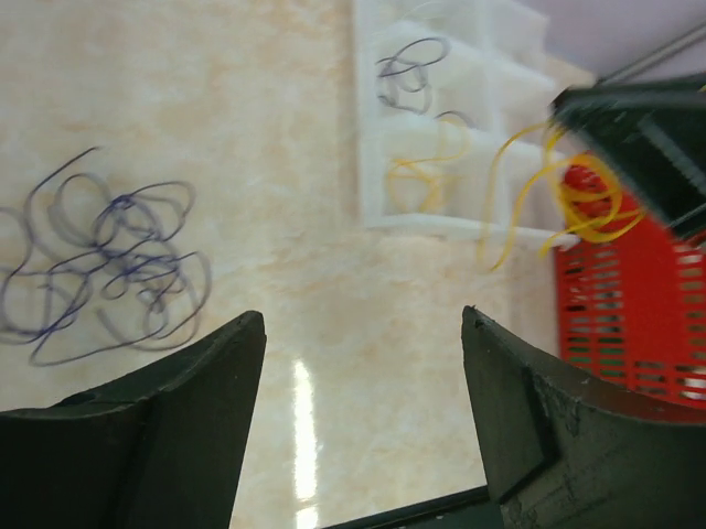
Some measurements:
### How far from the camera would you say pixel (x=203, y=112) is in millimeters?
456 mm

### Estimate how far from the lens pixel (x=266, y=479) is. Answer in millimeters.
422 mm

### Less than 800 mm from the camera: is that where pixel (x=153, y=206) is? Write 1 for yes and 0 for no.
1

